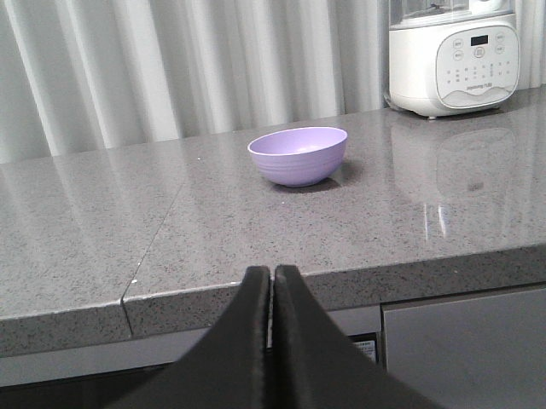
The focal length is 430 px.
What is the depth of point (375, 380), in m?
0.069
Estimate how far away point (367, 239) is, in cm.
41.3
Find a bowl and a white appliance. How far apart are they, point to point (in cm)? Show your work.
Bowl: pixel (294, 158), depth ≈ 51.7 cm
White appliance: pixel (454, 48), depth ≈ 72.8 cm
Gap in the image plane ≈ 34.4 cm
Depth gap = 72.8 − 51.7 = 21.1 cm
Distance = √(gap in the image plane² + depth gap²) = √(34.4² + 21.1²) = 40.4 cm
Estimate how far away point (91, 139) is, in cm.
103.1
